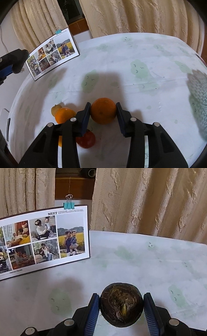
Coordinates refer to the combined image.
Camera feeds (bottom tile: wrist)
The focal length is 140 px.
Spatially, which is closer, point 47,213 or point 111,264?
point 47,213

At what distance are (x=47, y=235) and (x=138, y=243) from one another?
11.74 inches

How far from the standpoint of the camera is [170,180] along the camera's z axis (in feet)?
1.63

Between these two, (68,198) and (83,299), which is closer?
(83,299)

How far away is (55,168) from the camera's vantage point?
0.49 m

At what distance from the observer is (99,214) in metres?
0.67

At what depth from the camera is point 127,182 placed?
0.55m

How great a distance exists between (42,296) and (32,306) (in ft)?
0.11

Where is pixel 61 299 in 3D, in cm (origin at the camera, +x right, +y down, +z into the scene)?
(-8.9, 9.7, 26.0)

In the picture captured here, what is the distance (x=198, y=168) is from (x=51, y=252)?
74.4 centimetres

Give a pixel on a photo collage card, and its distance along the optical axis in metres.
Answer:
(34, 242), 0.292 metres

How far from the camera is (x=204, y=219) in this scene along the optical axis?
691mm

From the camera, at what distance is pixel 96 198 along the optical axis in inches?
22.76

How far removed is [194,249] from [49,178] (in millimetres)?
709

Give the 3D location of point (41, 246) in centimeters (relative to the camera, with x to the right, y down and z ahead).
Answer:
(-15.1, -1.4, 30.3)

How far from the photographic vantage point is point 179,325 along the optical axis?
0.206 feet

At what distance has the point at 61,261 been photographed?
339 millimetres
